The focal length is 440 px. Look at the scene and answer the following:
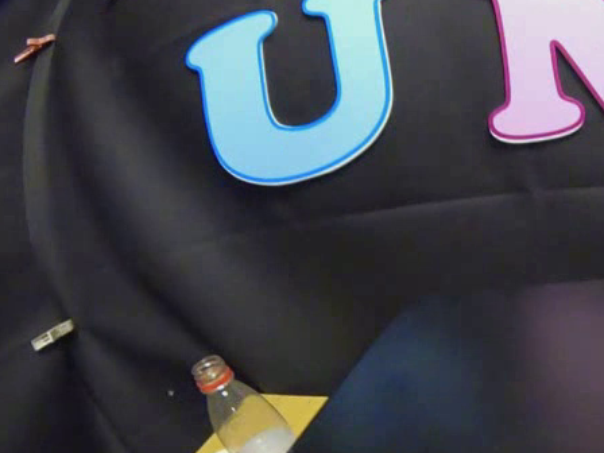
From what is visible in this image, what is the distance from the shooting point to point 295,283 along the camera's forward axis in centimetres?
64.4

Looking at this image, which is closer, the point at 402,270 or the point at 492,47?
the point at 492,47

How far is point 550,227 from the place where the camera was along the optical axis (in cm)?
47.3

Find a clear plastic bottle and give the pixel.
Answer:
(246, 428)

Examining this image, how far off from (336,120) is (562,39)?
0.984 feet

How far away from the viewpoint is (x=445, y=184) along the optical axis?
1.712 feet

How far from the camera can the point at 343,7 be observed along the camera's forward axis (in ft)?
1.77

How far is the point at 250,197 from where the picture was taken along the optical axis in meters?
0.65

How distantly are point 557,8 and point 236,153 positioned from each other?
46.9 centimetres

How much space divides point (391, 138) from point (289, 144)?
0.14 metres

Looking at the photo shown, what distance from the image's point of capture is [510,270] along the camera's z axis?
1.660 feet

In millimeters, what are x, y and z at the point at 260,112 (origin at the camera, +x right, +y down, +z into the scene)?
(-73, -179, 614)

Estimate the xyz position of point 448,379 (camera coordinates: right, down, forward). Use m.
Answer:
(0.077, 0.098, 0.223)

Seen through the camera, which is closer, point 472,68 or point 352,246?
point 472,68

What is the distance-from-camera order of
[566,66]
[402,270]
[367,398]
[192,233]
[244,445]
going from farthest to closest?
[192,233] > [402,270] > [566,66] > [244,445] > [367,398]

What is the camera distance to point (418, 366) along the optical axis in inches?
9.80

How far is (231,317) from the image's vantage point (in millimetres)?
712

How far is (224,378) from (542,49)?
505 mm
